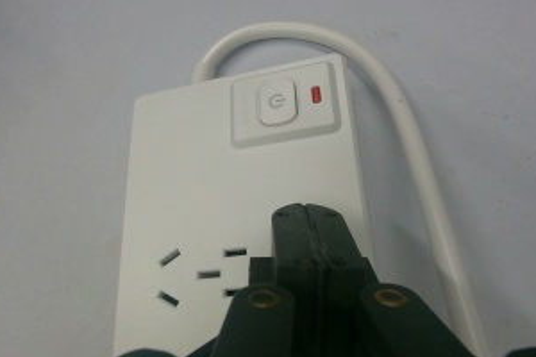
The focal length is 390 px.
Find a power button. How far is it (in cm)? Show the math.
Pixel: (279, 111)
Endpoints: (259, 102), (295, 102)
Span in the image = 295 − 259 = 36 px
True span ≈ 1.3 cm
Depth = focal length × true span / span in the image = 390 × 1.3 / 36 = 14.1 cm
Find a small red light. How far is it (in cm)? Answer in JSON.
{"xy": [315, 88], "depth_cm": 13.3}
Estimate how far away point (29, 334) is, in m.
0.164
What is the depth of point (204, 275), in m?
0.124
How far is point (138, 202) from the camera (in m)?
0.141
